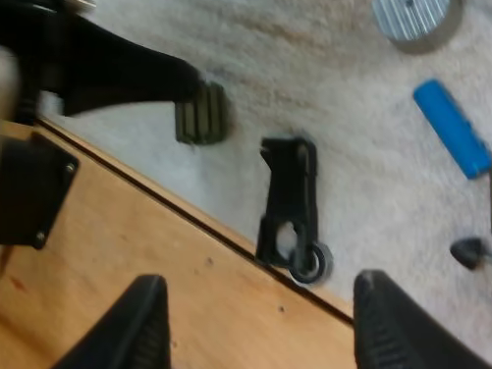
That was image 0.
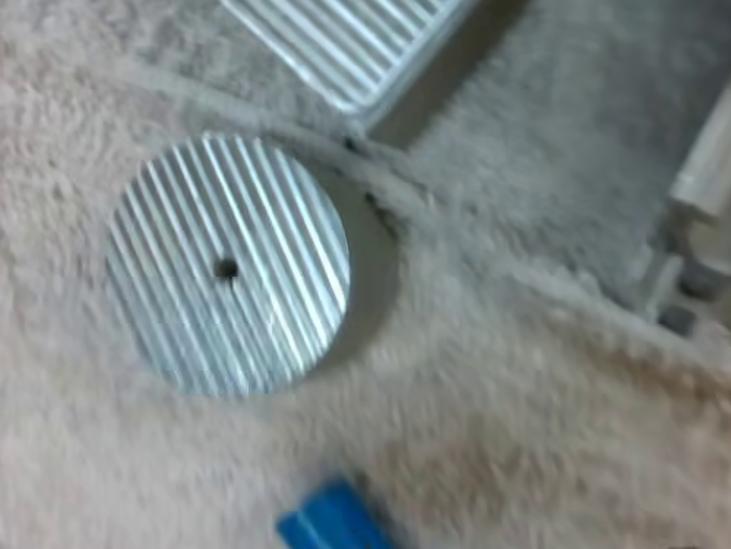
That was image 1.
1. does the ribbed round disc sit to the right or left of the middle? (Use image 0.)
Right.
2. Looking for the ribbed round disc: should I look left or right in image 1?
Left.
